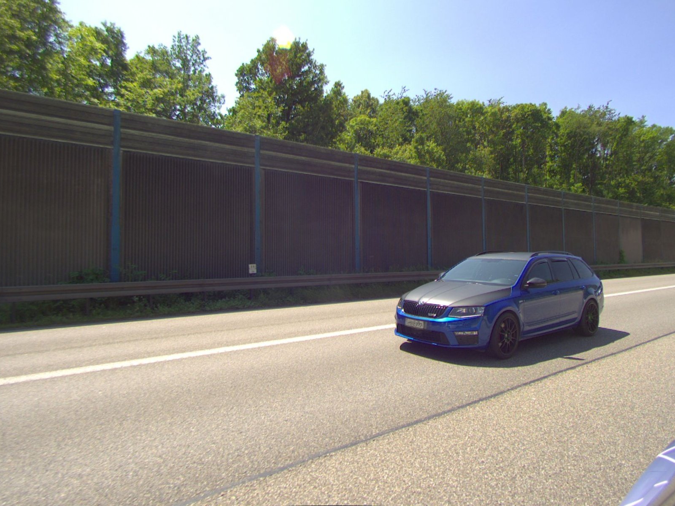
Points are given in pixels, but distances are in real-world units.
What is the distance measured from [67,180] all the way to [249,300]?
5.30 m

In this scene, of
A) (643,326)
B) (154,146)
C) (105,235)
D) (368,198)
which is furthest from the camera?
(368,198)

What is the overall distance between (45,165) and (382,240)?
35.5 ft

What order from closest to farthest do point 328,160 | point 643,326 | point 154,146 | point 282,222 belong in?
point 643,326 < point 154,146 < point 282,222 < point 328,160

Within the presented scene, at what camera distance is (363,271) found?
601 inches

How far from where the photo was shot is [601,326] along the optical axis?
821 centimetres

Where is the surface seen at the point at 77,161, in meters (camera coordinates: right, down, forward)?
(-6.43, -2.19, 10.31)

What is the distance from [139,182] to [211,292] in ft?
11.1

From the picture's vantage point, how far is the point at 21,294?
854cm

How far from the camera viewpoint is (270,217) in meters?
13.4

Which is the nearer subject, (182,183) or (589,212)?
(182,183)

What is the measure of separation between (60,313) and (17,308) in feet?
2.55

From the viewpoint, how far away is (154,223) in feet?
37.1

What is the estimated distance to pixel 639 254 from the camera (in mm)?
31022

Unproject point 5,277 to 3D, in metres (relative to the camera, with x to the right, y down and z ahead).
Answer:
(-7.48, 0.53, 9.40)

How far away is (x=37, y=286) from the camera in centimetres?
976

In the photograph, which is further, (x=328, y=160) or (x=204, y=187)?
(x=328, y=160)

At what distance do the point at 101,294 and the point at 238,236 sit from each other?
430 centimetres

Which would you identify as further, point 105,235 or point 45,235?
point 105,235

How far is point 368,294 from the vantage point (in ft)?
44.0

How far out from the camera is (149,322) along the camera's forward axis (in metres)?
8.67

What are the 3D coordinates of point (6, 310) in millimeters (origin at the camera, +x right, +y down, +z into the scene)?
(-6959, 1173, 8769)

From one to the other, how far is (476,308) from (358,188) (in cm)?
1035
